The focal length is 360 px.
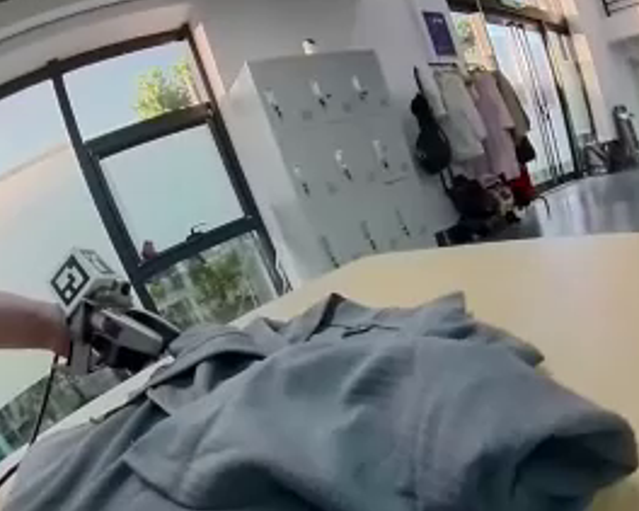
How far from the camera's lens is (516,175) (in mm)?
3101

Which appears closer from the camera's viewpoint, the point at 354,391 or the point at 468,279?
the point at 354,391

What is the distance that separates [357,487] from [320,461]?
1.9 cm

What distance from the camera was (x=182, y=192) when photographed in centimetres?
258.1

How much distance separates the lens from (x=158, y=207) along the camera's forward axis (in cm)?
250.4

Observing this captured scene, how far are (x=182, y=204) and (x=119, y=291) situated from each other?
7.194 ft

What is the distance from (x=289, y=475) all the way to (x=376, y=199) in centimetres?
230.1

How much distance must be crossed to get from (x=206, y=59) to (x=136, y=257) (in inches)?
54.97

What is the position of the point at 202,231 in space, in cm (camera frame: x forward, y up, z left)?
(261.7, 18.1, 81.1)

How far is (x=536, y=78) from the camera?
438.0 cm

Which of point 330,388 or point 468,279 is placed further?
point 468,279

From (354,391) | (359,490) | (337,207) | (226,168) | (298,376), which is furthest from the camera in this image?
(226,168)

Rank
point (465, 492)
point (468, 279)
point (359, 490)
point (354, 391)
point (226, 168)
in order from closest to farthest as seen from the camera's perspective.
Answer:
point (465, 492) < point (359, 490) < point (354, 391) < point (468, 279) < point (226, 168)

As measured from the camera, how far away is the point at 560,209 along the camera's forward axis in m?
3.15

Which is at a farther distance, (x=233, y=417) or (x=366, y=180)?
(x=366, y=180)

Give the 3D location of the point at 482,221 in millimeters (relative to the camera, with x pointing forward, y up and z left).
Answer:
(2972, 338, -1371)

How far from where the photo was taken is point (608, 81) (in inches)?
180.27

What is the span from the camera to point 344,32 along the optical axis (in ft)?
9.40

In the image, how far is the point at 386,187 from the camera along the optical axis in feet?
7.83

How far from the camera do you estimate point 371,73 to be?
7.920ft

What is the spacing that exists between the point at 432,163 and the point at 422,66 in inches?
32.57

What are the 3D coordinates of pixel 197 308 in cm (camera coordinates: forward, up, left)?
(259.6, -34.9, 86.9)

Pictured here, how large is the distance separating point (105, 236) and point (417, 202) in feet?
6.71
